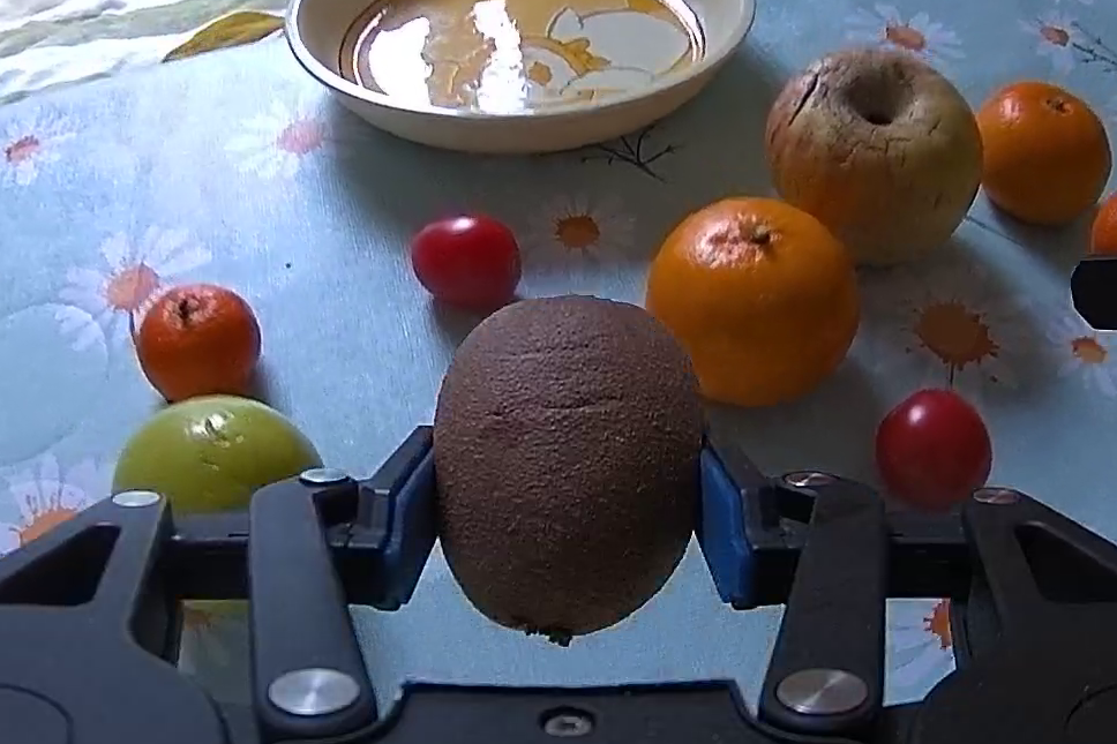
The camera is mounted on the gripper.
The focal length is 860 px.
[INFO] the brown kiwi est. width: 39 millimetres.
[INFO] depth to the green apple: 179 millimetres.
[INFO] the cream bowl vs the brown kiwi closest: The brown kiwi.
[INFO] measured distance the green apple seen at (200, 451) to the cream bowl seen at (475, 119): 150 millimetres.
